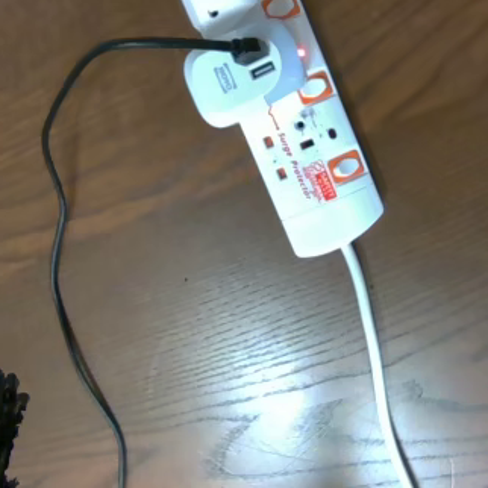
**Question:** Say whether the white adapter block at (267, 93) is less than 30 cm from the pincer tips.
**Answer:** Yes

